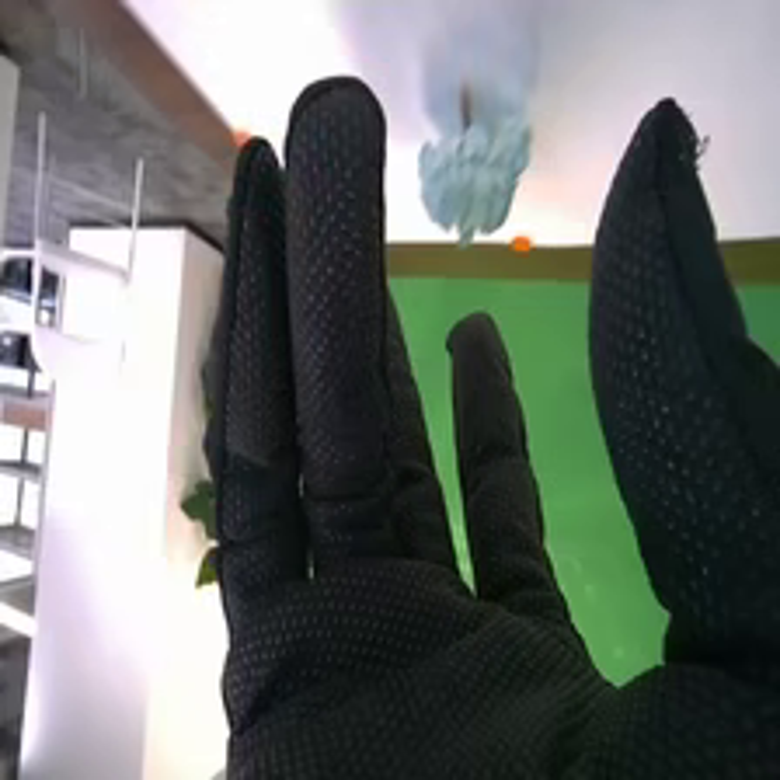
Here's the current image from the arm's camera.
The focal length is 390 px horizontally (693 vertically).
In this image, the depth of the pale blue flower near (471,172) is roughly 14.6 centimetres.
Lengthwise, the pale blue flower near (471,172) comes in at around 3.7 centimetres.
